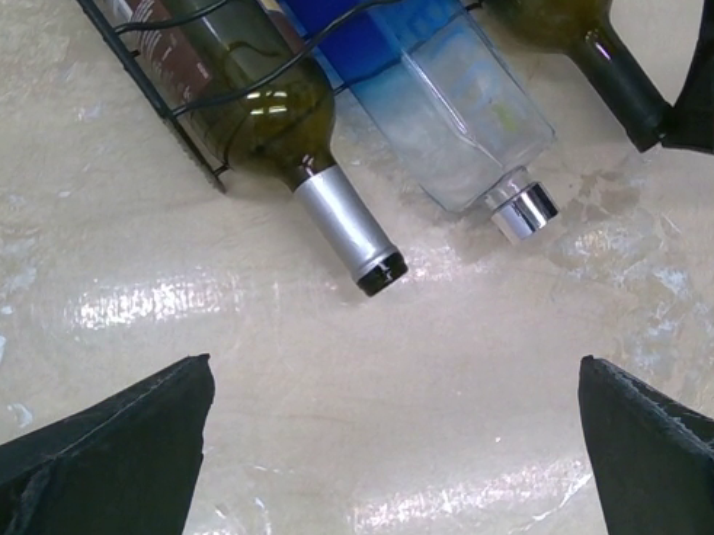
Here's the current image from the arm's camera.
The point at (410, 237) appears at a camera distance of 38.9 cm.
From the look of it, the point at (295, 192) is 33.2 cm from the camera.
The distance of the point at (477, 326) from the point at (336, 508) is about 13.7 cm.
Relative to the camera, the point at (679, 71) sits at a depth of 41.6 cm.
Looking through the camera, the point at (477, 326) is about 38.7 cm away.
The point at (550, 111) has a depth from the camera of 40.5 cm.
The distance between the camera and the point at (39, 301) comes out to 36.9 cm.
